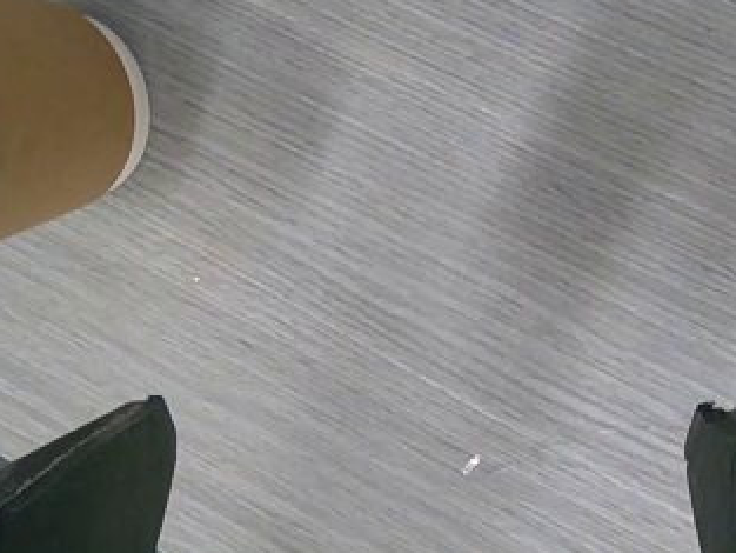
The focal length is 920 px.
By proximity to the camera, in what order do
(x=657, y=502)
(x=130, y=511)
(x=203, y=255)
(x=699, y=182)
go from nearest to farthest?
(x=130, y=511) < (x=699, y=182) < (x=657, y=502) < (x=203, y=255)

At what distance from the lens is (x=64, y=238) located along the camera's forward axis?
33.3cm

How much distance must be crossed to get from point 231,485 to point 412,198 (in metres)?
0.125

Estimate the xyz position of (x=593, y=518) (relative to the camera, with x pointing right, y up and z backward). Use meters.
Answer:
(0.071, -0.076, -0.282)

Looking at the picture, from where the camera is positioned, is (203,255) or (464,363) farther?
(203,255)

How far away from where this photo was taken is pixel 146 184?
0.316 m

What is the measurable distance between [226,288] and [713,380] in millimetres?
159

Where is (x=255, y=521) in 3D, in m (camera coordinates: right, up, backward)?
(-0.040, -0.087, -0.329)

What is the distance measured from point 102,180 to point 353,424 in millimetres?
111

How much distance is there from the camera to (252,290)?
0.310 metres

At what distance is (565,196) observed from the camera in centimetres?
26.5

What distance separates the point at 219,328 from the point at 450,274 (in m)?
0.085

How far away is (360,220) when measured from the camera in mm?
290

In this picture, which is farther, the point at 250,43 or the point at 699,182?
the point at 250,43

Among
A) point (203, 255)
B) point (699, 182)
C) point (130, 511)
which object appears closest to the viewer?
point (130, 511)

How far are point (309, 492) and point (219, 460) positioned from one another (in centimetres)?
3.5

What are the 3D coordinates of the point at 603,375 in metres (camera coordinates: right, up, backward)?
(0.071, -0.030, -0.272)

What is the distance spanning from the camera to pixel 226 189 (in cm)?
30.5

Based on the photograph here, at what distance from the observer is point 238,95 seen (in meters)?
0.297

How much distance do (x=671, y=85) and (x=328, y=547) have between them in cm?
19.0

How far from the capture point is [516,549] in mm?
294

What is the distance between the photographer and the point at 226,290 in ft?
1.028

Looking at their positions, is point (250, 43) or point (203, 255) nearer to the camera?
point (250, 43)
